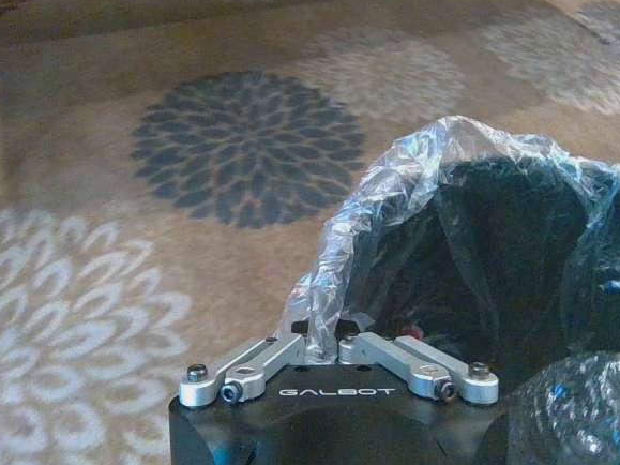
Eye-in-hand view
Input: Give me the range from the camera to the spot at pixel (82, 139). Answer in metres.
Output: The spot at pixel (82, 139) sits about 0.651 metres away.
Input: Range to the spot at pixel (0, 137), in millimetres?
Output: 634 millimetres from the camera.
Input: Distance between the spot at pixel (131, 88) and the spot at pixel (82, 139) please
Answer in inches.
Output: They're about 5.7 inches apart.
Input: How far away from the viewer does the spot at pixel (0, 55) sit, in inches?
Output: The depth is 29.7 inches.
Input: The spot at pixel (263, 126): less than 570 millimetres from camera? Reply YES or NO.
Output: NO.
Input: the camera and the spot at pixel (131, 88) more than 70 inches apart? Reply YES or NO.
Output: NO.
